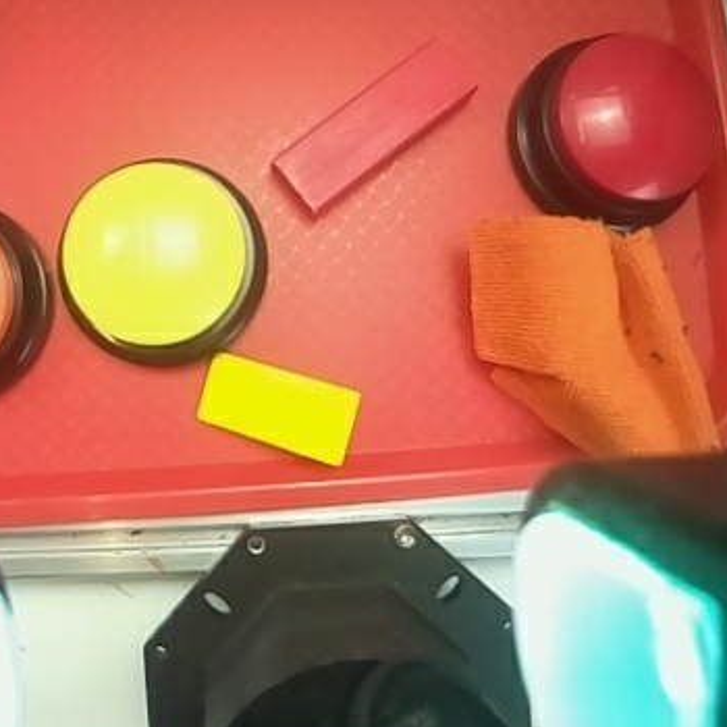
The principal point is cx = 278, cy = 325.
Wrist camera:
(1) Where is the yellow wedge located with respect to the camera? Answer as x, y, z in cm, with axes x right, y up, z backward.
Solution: (0.1, -3.6, -29.6)
